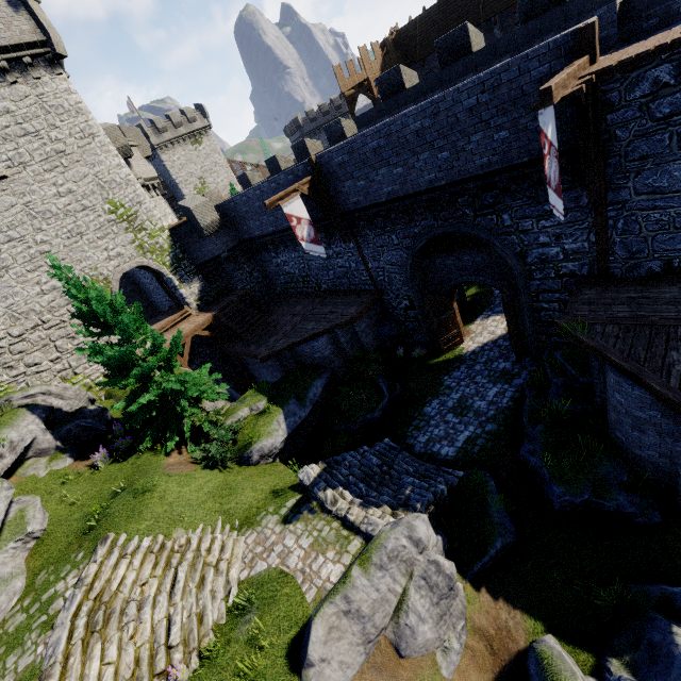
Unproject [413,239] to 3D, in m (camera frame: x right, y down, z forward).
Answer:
(3.20, -4.42, 14.97)

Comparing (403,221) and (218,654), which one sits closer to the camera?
(218,654)

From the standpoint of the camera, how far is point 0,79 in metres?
15.4

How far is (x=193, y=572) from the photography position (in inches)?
365

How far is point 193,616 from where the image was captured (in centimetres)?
835

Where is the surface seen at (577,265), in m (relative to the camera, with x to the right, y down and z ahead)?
(8.05, -2.55, 11.58)

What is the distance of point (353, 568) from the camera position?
7.42 metres

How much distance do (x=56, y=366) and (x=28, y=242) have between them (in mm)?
6126

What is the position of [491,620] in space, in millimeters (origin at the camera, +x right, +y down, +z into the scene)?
(3607, 6716, 8156)

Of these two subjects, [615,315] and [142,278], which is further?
[142,278]

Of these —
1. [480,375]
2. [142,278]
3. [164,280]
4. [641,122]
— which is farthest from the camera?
[142,278]

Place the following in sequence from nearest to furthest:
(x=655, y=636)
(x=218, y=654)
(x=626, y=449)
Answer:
1. (x=655, y=636)
2. (x=218, y=654)
3. (x=626, y=449)

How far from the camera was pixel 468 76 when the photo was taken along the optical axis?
1273cm

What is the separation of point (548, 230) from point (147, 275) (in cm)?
2358

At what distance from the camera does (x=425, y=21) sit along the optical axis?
3084 cm

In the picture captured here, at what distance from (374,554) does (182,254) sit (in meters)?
20.1

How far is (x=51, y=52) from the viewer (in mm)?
16234

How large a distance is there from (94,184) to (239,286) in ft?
30.6

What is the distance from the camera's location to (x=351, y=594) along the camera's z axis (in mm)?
7090

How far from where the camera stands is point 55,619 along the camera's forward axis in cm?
814

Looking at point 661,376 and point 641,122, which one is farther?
point 641,122

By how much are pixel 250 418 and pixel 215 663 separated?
25.9ft

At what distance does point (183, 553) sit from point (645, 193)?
16.4m
